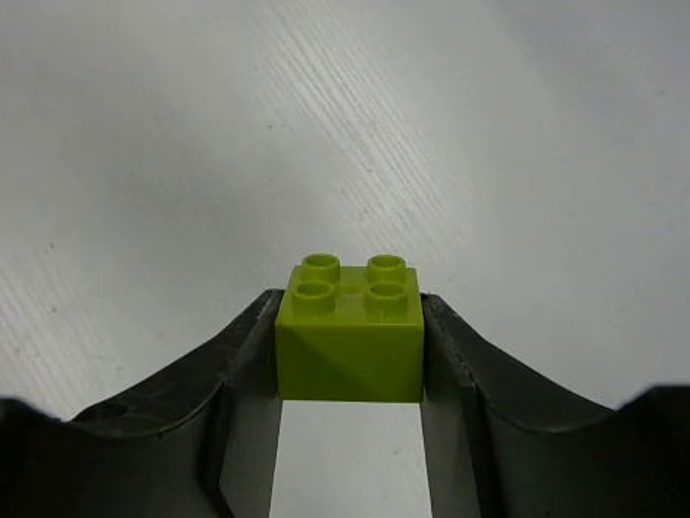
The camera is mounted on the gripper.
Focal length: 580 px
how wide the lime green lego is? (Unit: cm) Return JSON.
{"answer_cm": 3.1}
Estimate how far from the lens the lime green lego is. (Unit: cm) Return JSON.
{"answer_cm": 12.1}
